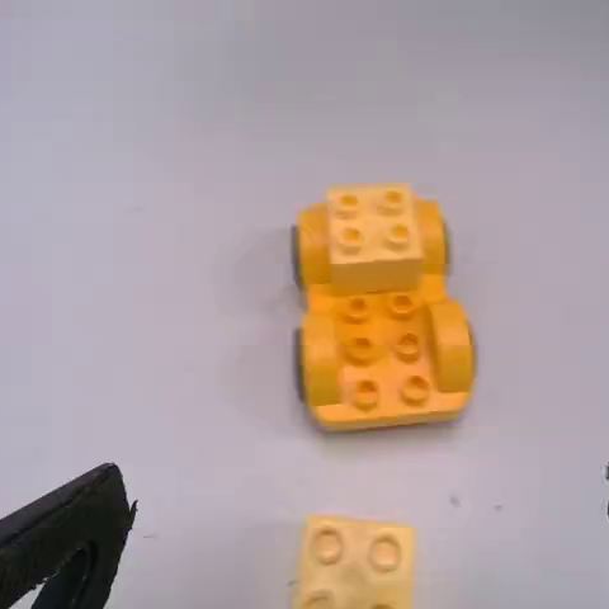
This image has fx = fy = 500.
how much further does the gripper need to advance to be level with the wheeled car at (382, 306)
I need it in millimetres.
90 millimetres
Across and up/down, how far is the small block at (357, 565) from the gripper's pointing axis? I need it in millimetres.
left by 3 millimetres and down by 47 millimetres
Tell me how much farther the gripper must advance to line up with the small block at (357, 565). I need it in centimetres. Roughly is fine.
2 centimetres
